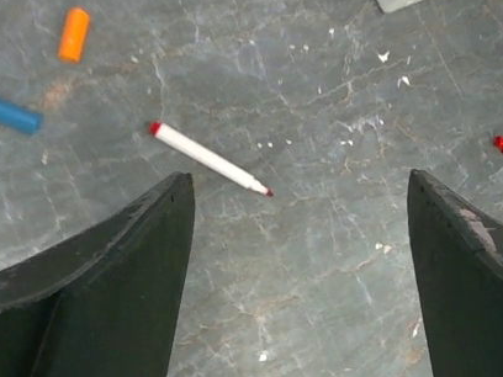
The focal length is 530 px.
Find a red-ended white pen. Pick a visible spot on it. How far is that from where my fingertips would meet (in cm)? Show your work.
Where the fingertips would meet: pixel (298, 181), depth ≈ 14.9 cm
Red-ended white pen: pixel (164, 132), depth ≈ 32.1 cm
Ahead = object depth − fingertip depth = 32.1 − 14.9 = 17.2 cm
Right of the fingertips ≈ -8.3 cm
Down from the fingertips ≈ -0.8 cm
Total distance = √(ahead² + right² + down²) = √(17.2² + (-8.3)² + (-0.8)²) = 19.1 cm
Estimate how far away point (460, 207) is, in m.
0.11
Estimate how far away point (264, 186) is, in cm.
34.6
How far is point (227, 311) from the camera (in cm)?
32.1
